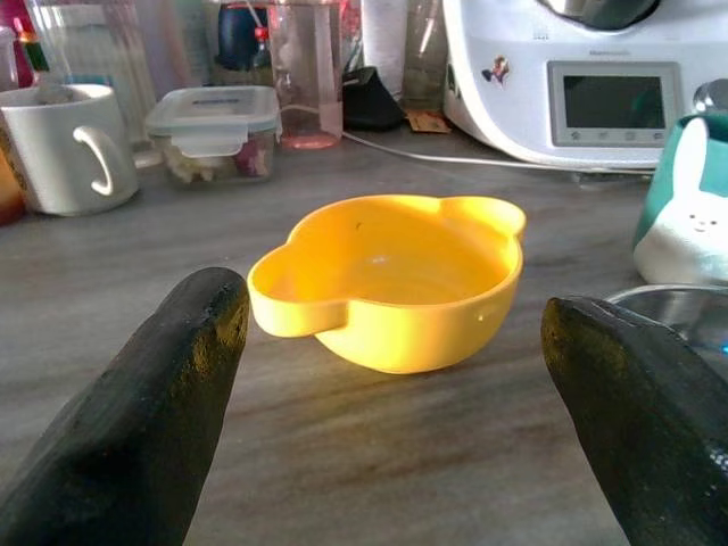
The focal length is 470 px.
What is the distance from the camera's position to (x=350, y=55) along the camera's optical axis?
56.3 centimetres

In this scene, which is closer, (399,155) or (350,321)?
(350,321)

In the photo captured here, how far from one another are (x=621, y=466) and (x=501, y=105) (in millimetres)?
398

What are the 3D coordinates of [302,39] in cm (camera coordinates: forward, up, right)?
(46.1, 23.6, -6.4)

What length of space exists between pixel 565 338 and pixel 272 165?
363mm

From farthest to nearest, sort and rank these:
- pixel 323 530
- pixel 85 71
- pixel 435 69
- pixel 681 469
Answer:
pixel 435 69 → pixel 85 71 → pixel 323 530 → pixel 681 469

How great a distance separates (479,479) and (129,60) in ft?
1.501

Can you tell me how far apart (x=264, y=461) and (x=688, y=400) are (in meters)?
0.150

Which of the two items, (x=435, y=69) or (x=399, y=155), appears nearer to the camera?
(x=399, y=155)

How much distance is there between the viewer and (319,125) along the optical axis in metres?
0.508

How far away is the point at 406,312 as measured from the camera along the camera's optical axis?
166mm

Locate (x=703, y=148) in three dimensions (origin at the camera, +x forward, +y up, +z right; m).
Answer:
(0.220, 0.061, 0.163)

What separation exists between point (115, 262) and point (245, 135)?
0.458ft

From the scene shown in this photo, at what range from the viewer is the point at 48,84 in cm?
36.9

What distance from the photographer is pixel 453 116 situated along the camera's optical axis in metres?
0.542

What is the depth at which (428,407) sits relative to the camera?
0.198 m

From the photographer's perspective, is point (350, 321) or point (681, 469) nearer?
point (681, 469)

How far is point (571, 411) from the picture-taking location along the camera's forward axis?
3.58 inches

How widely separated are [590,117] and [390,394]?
34.5 cm

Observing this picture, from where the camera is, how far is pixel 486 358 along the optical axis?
8.76 inches

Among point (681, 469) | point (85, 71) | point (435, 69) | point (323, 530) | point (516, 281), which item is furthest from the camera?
point (435, 69)

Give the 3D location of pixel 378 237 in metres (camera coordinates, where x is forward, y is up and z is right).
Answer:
(0.254, 0.020, 0.007)

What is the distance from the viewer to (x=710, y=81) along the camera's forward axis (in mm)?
423
